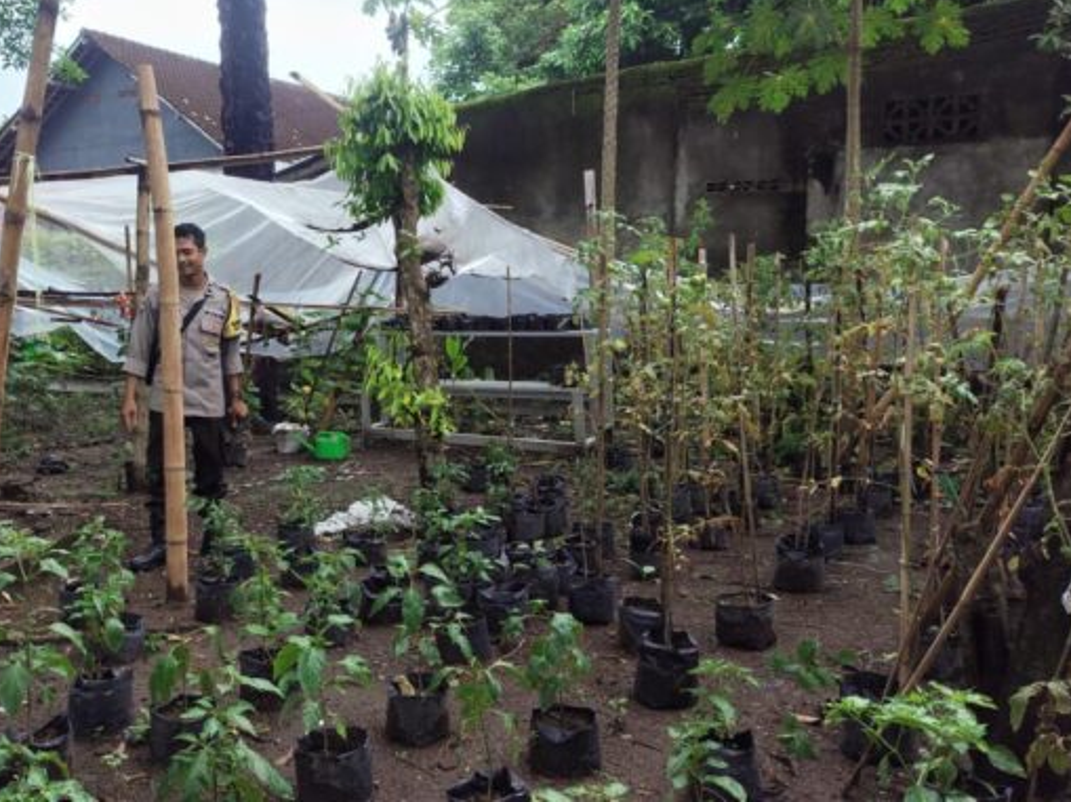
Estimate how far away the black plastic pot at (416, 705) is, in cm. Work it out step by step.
Edge pixels: (416, 671), (416, 748)
Real size ~ 27.2 cm
Size in pixels = 748 - 671 = 77 px
Focal length ~ 950 px
Distance from the camera = focal length * real size / size in pixels = 950 * 27.2 / 77 = 335.6 cm
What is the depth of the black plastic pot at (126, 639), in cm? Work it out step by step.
Edge pixels: (138, 613), (118, 665)
Real size ~ 23.5 cm
Size in pixels = sqrt((138 - 118)**2 + (665 - 613)**2) = 56 px
Distance from the camera = focal length * real size / size in pixels = 950 * 23.5 / 56 = 398.7 cm
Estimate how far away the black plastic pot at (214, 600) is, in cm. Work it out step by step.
Edge pixels: (214, 576), (214, 624)
Real size ~ 22.9 cm
Size in pixels = 624 - 576 = 48 px
Distance from the camera = focal length * real size / size in pixels = 950 * 22.9 / 48 = 453.2 cm
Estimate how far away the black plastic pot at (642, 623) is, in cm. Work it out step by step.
Edge pixels: (632, 596), (632, 652)
Real size ~ 24.7 cm
Size in pixels = 652 - 596 = 56 px
Distance from the camera = focal length * real size / size in pixels = 950 * 24.7 / 56 = 419.0 cm
